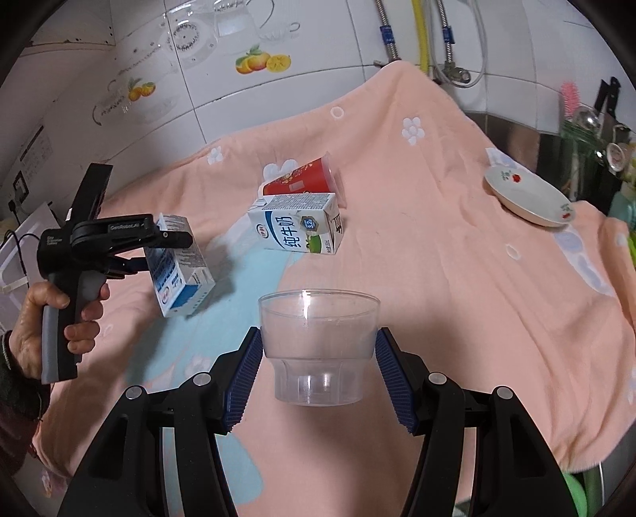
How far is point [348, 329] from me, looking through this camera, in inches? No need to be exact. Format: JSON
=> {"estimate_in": 4}
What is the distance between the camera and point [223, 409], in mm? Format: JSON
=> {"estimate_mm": 62}
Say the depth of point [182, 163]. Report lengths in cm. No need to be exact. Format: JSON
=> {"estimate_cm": 40}
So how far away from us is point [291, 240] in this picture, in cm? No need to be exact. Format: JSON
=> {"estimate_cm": 31}
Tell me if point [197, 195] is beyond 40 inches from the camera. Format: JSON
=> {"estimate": false}
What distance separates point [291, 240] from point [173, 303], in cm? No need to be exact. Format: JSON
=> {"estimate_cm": 16}
